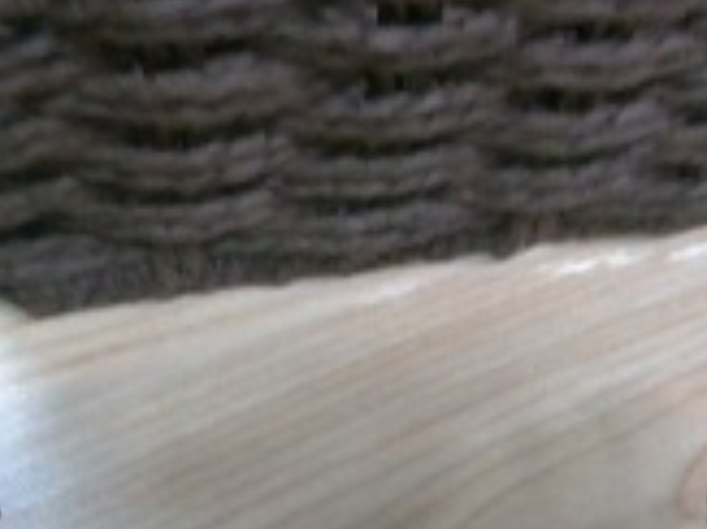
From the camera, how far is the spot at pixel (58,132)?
11.6 centimetres
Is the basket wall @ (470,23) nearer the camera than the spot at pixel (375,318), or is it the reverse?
The basket wall @ (470,23)
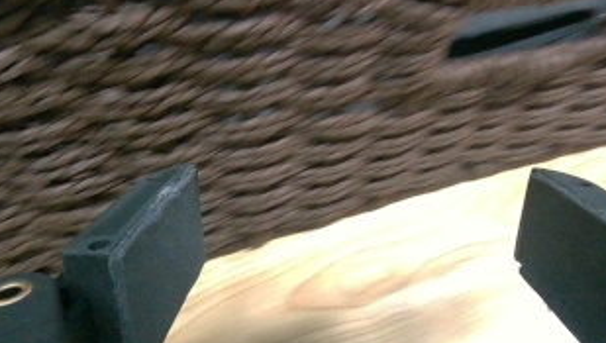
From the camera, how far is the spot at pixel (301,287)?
16.2 centimetres
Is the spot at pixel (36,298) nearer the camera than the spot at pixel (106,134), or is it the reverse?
The spot at pixel (36,298)
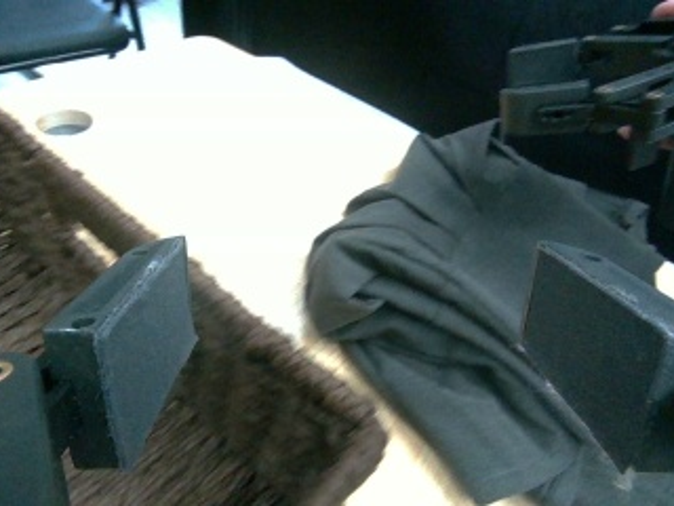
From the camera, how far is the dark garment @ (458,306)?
25.3 centimetres
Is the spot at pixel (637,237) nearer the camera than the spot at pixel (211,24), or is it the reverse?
The spot at pixel (637,237)
